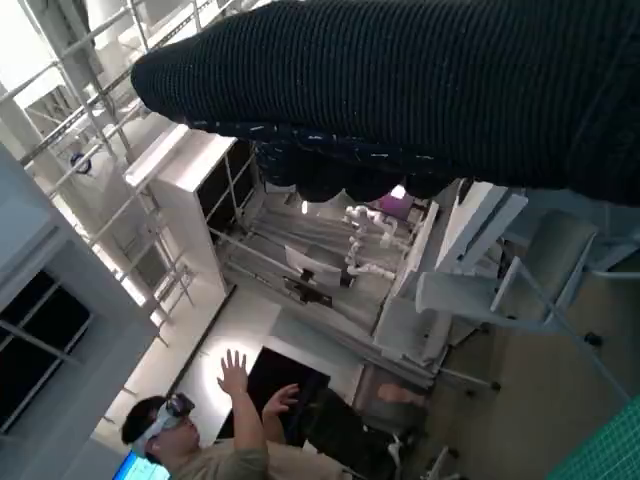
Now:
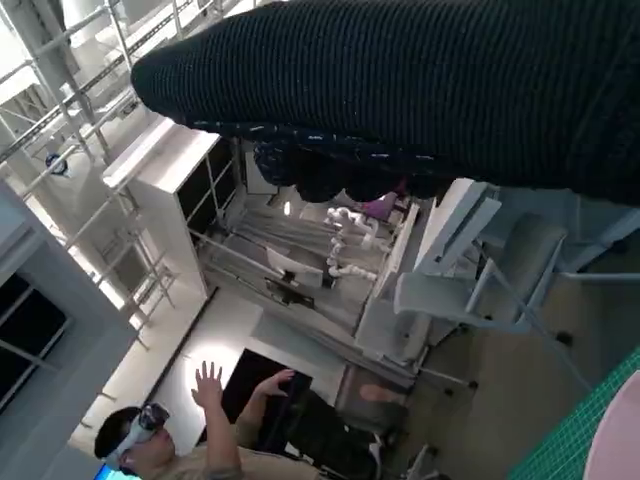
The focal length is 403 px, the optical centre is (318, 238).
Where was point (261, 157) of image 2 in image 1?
on the gripper
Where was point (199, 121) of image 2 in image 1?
on the gripper
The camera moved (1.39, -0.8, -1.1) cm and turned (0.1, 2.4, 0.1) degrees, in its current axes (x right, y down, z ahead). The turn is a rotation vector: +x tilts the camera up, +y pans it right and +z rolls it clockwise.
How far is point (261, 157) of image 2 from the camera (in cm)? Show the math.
Match in image 1: it moves with the camera, so can't triangulate
Depth by eye ≈ 11.5 cm
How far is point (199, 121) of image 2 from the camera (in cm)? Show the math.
Match in image 1: it moves with the camera, so can't triangulate
Depth by eye ≈ 8.9 cm
